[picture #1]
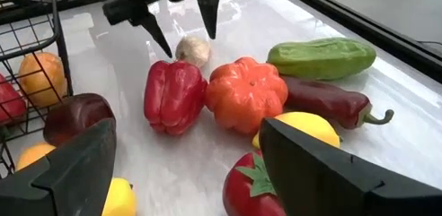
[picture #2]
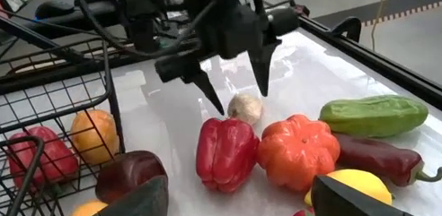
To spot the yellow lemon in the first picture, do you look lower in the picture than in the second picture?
No
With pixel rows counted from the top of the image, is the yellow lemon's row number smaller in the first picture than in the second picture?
Yes
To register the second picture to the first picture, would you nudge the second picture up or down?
Up
